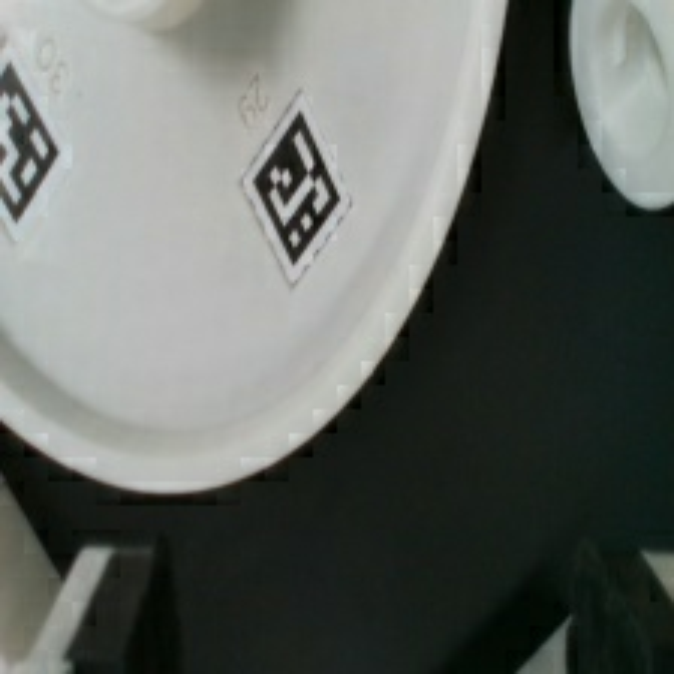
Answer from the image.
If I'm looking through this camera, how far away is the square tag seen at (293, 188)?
Around 15.5 centimetres.

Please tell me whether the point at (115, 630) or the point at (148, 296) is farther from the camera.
The point at (148, 296).

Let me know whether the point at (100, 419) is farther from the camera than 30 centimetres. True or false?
False.

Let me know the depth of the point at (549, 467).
Around 17.4 centimetres.

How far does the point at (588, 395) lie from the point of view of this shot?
Around 16.9 centimetres.

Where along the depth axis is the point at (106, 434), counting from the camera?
Around 16.4 centimetres.

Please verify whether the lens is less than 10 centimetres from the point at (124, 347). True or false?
False.

